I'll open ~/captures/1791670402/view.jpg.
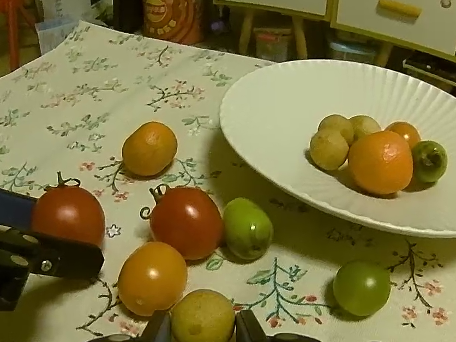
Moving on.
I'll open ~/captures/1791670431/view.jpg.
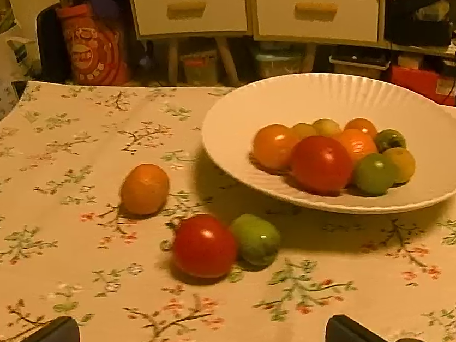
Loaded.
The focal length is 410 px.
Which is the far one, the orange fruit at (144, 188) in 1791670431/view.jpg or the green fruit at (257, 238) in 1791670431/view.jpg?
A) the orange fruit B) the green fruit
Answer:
A
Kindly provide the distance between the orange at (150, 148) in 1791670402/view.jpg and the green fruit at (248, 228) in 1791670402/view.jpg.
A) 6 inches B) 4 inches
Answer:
B
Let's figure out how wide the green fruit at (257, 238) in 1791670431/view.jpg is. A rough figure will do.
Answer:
1 inch
